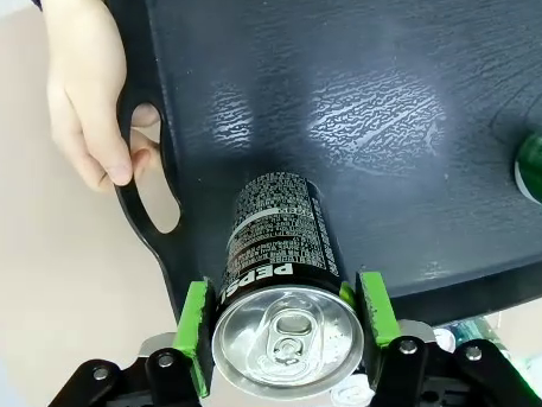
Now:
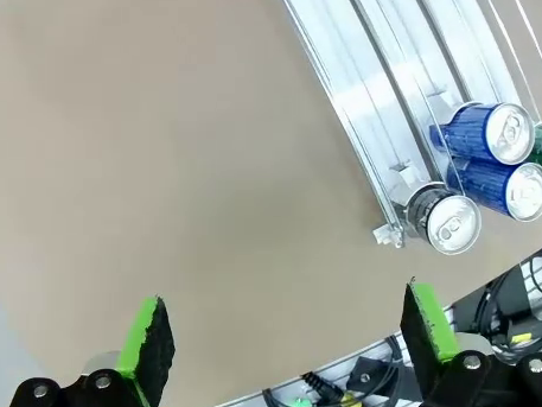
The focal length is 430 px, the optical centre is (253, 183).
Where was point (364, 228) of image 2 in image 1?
hidden
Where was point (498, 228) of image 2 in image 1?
hidden
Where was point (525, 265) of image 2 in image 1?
hidden
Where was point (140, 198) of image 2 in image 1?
[107, 262]
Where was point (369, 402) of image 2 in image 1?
out of view
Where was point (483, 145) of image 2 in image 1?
hidden
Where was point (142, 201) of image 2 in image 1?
[109, 265]
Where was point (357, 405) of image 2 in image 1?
out of view
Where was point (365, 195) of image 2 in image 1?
hidden
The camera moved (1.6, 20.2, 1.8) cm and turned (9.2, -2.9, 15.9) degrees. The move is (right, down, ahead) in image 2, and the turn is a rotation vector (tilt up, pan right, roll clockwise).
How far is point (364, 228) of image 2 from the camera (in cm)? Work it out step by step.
Match in image 1: hidden, so can't triangulate
Depth ≈ 47.2 cm
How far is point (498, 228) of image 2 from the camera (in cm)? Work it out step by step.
Match in image 1: hidden, so can't triangulate
Depth ≈ 47.0 cm
